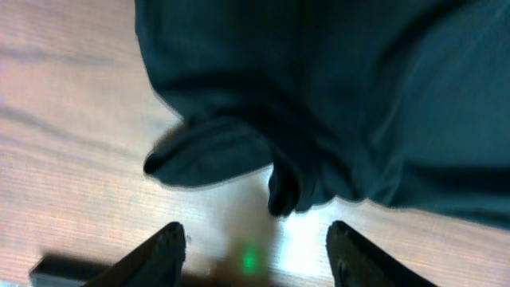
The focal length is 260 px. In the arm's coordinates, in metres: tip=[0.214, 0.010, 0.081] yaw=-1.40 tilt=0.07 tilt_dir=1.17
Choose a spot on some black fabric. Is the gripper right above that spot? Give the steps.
Black fabric: pixel (346, 90)
Going straight down, the gripper lands at: (263, 143)
Error right in the image: about 0.051 m
Error up in the image: about 0.034 m
Image right, in the arm's axes = (cos(yaw), sin(yaw)) = (cos(-1.40), sin(-1.40)) = (0.170, -0.985)
Image up, in the arm's axes = (-sin(yaw), cos(yaw)) = (0.985, 0.170)
Move = error right * image right + error up * image up = 0.051 * (0.170, -0.985) + 0.034 * (0.985, 0.170) = (0.042, -0.044) m
New position = tip + move = (0.214, 0.010) + (0.042, -0.044) = (0.256, -0.034) m
Distance to move = sqrt(0.042^2 + (-0.044)^2) = 0.061 m
Lined up (within 0.02 m)? 0.061 >= 0.02, so no
